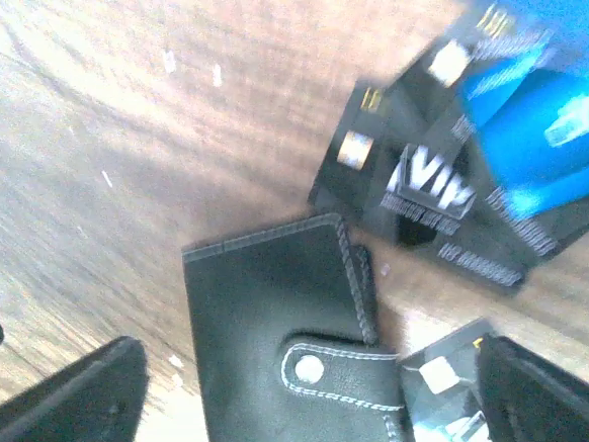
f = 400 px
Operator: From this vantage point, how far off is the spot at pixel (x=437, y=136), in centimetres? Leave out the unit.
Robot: 15
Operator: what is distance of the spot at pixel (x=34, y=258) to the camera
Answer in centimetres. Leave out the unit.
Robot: 21
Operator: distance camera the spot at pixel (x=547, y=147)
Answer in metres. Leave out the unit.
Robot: 0.13
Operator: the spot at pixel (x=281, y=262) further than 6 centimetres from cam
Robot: yep
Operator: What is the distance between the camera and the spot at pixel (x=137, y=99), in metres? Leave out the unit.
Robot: 0.19
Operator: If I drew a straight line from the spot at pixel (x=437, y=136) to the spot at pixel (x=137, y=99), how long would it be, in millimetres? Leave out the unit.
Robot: 137
